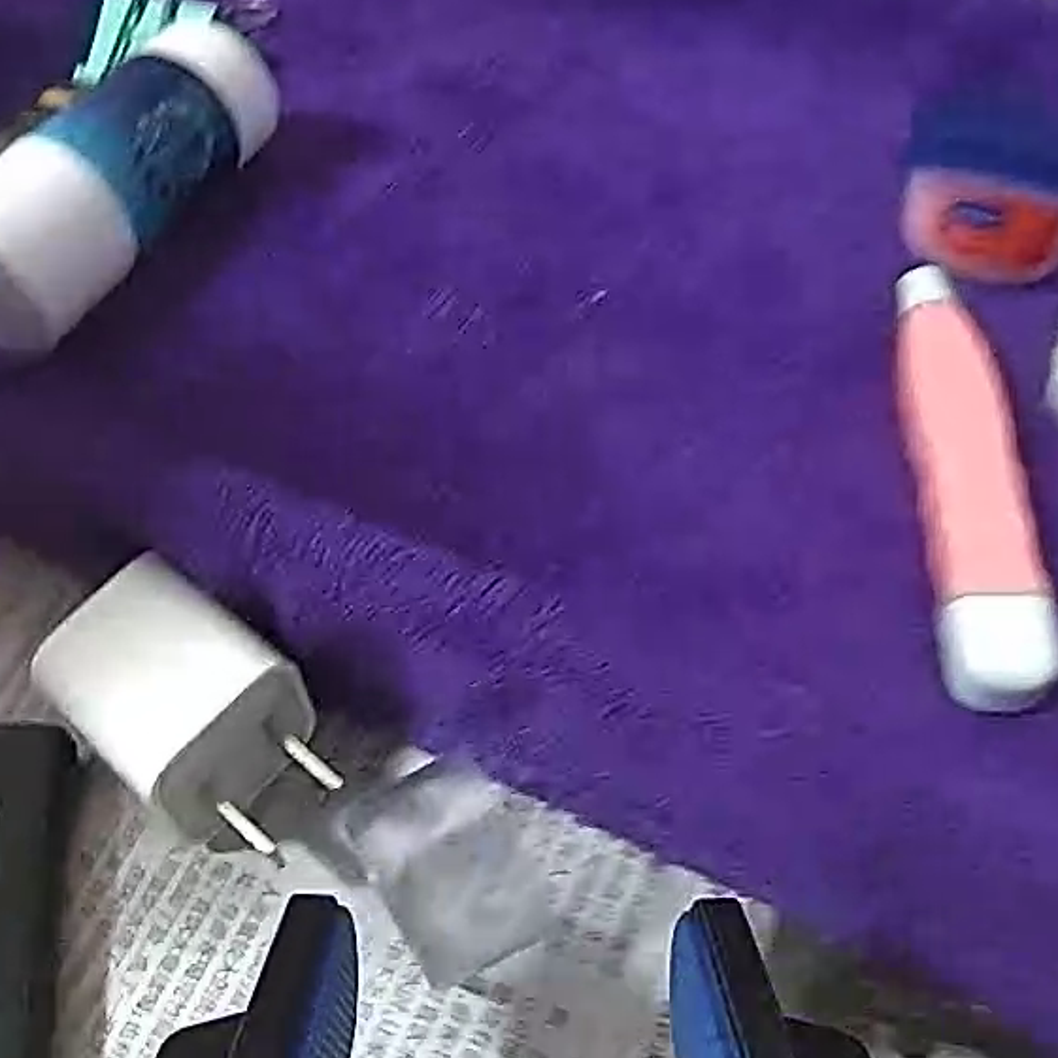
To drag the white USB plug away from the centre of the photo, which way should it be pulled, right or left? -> Left.
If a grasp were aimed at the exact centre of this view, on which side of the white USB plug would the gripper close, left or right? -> Right.
